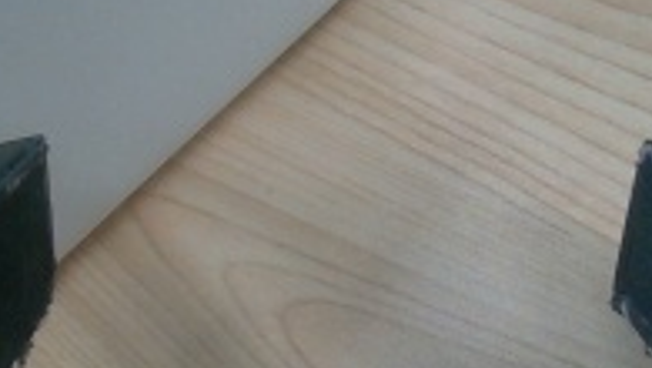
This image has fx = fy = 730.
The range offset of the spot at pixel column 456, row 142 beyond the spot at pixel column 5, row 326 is eight centimetres.
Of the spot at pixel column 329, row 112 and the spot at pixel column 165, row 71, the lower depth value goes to the spot at pixel column 165, row 71.
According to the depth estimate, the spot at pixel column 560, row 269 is fourteen centimetres from the camera.
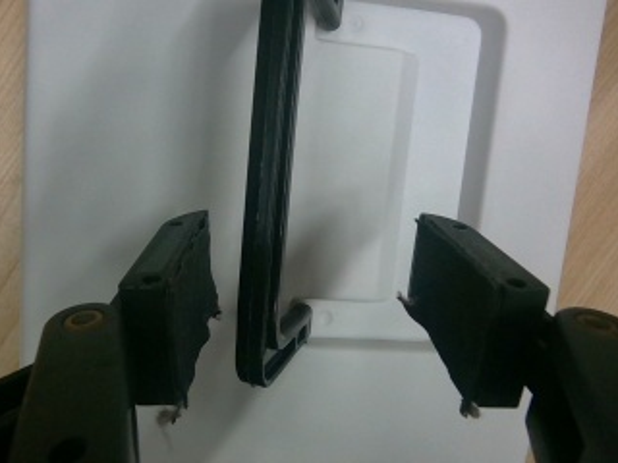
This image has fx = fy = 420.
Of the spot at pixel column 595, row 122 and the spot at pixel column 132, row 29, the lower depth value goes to the spot at pixel column 132, row 29.
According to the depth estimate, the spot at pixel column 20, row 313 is fifteen centimetres from the camera.
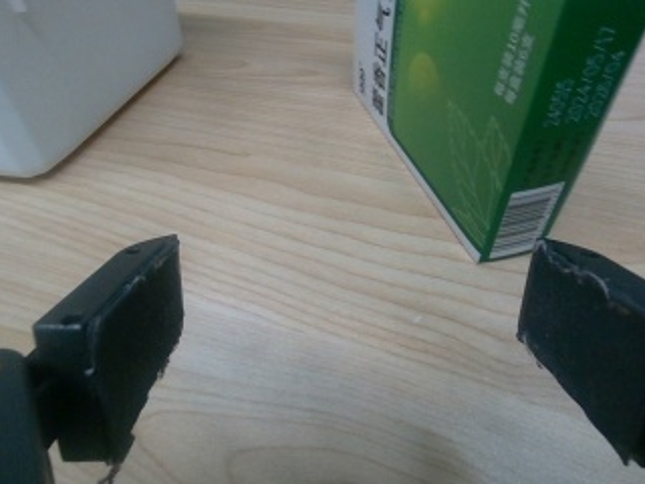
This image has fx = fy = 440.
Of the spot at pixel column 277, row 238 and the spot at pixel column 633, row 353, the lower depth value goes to the spot at pixel column 633, row 353.
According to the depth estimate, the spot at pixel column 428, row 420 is twelve centimetres from the camera.
